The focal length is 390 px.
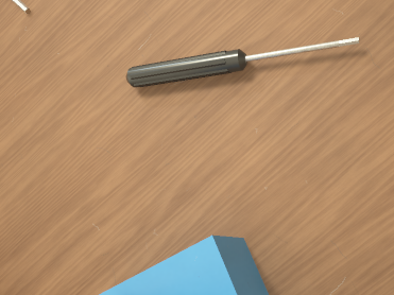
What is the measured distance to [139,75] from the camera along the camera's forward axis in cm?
23.2

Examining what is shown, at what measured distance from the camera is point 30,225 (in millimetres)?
256

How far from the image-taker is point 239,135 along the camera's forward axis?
210 mm

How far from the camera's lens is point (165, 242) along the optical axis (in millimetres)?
213

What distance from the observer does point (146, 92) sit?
243mm

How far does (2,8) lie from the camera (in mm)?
316

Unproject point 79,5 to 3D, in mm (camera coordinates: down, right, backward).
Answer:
(-94, -77, -284)

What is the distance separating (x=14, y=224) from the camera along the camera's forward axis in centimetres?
26.1

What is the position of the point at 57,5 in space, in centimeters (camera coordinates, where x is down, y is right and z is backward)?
(-9.6, -9.4, -29.3)

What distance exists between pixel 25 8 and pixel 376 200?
0.27m

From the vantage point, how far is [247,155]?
20.5 centimetres
